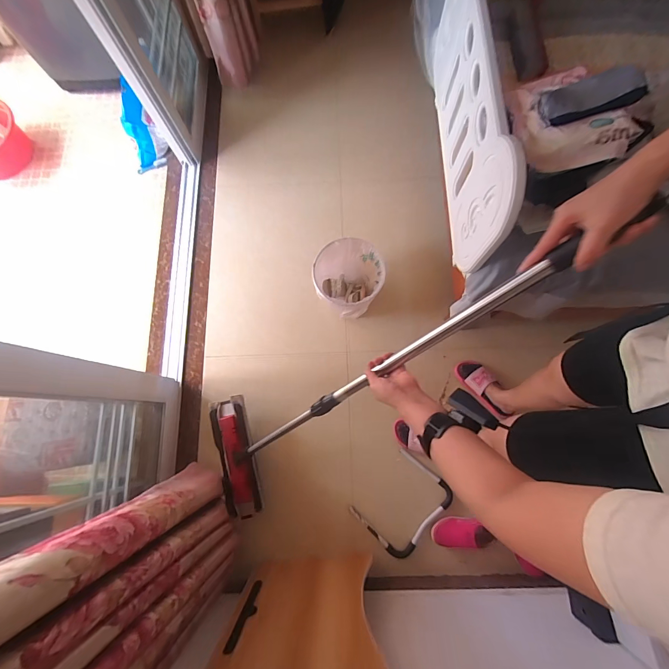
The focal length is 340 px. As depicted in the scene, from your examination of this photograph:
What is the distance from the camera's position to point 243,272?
1.522m

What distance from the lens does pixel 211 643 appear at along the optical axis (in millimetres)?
906

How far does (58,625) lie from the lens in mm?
487

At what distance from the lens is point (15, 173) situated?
1.662m

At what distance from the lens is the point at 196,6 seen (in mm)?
1437

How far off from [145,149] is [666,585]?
80.57 inches

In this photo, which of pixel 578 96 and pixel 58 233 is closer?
pixel 578 96

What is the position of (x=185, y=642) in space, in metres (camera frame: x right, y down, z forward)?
(-0.389, 0.803, 0.882)

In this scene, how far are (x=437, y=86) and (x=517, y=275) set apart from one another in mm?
1263

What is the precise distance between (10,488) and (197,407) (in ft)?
2.018

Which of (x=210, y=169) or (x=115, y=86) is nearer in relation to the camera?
(x=210, y=169)

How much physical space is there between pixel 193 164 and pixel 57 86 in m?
0.896

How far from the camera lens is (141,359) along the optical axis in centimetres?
207.7

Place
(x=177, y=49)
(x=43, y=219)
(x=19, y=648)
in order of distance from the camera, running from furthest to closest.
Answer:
(x=43, y=219) > (x=177, y=49) > (x=19, y=648)

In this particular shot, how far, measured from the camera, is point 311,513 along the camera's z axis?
122.2 cm

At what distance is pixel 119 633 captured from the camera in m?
0.604

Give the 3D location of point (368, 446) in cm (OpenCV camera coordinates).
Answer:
(13.2, 43.2, 130.5)

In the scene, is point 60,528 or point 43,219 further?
point 43,219

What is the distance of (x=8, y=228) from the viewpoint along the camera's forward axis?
67.60 inches

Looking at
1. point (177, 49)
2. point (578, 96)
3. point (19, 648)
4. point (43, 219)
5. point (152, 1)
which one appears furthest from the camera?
point (43, 219)

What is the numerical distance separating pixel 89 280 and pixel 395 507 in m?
1.980

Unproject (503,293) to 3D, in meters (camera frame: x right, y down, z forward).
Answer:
(0.244, -0.059, 0.491)

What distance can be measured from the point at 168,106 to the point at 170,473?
142.0 centimetres
